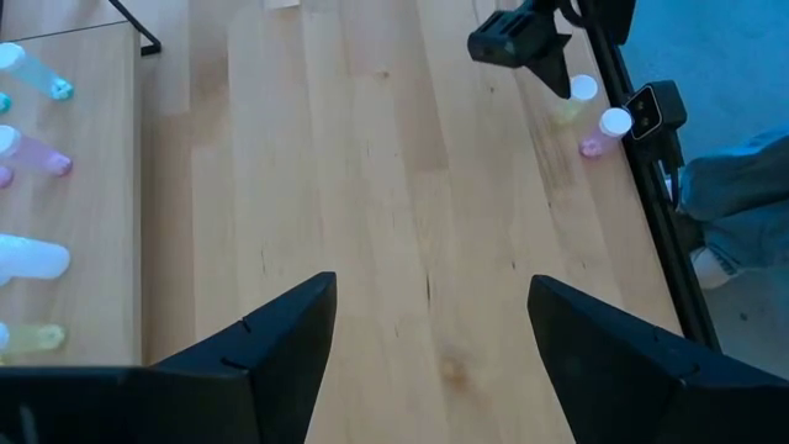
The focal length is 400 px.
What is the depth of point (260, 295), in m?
0.407
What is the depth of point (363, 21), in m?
0.481
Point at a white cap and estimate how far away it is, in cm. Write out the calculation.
Position in the image: (614, 121)
Endpoints: (604, 133), (627, 111)
Size in the image = √((627 - 604)² + (133 - 111)²) = 32 px
Physical size ≈ 3.1 cm
Depth = focal length × physical size / size in the image = 400 × 3.1 / 32 = 38.8 cm
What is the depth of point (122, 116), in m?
0.412
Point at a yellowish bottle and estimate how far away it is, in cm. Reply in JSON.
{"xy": [28, 338], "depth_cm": 34.7}
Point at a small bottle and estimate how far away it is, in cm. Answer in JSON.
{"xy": [20, 63], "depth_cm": 37.0}
